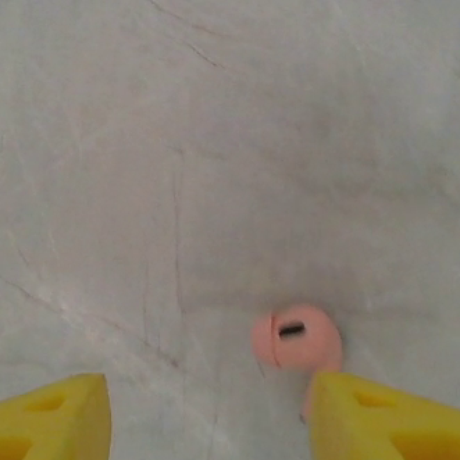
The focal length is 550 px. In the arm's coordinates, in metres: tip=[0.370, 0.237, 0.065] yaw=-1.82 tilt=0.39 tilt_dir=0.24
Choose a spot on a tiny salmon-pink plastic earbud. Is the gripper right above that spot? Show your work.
Tiny salmon-pink plastic earbud: at (299, 339)
Spot straight below the gripper: (245, 307)
Error right in the image ≈ 0.014 m
Error up in the image ≈ -0.003 m
Image right, in the arm's axes = (cos(yaw), sin(yaw)) = (cos(-1.82), sin(-1.82)) = (-0.247, -0.969)
Image up, in the arm's axes = (-sin(yaw), cos(yaw)) = (0.969, -0.247)
Move = error right × image right + error up × image up = 0.014 × (-0.247, -0.969) + (-0.003) × (0.969, -0.247) = (-0.006, -0.013) m
Target = tip + move = (0.370, 0.237) + (-0.006, -0.013) = (0.364, 0.224) m
Distance to move = √((-0.006)² + (-0.013)²) = 0.014 m
Lined up (within 0.02 m)? 0.014 < 0.02, so yes
